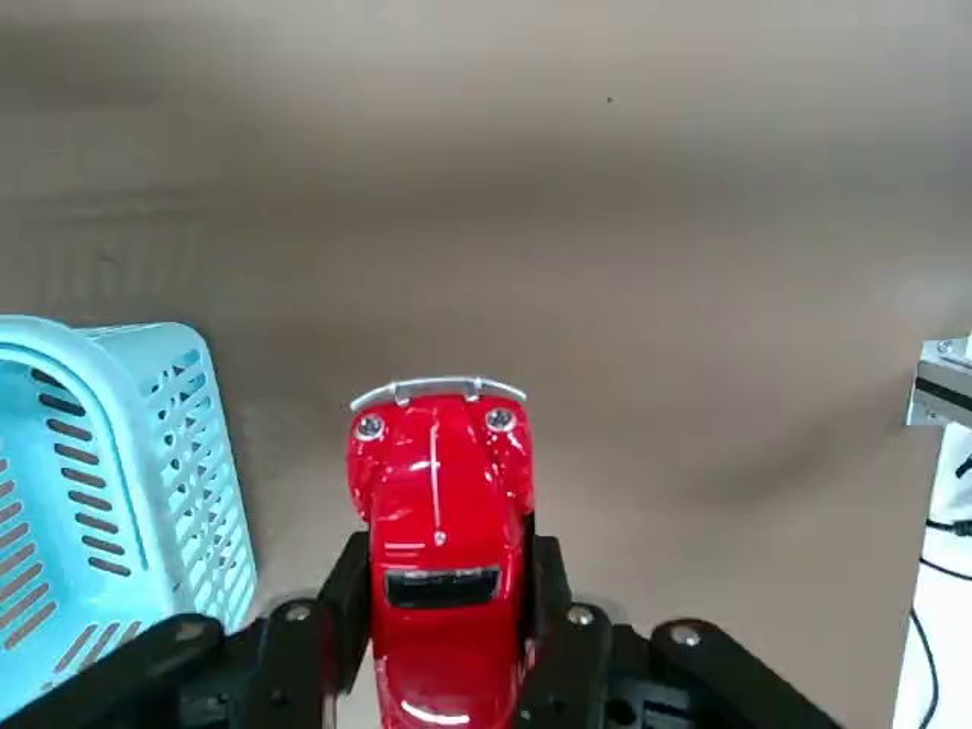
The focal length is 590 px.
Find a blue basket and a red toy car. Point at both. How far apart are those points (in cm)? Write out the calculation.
Blue basket: at (140, 479), depth ≈ 30.7 cm
Red toy car: at (441, 451), depth ≈ 13.9 cm
Difference across the image ≈ 17.6 cm
Depth difference = 30.7 − 13.9 = 16.8 cm
Total distance = √(difference across the image² + depth difference²) = √(17.6² + 16.8²) = 24.3 cm
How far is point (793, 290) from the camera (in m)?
0.469
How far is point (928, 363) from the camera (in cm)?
48.0
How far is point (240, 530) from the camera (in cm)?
49.0
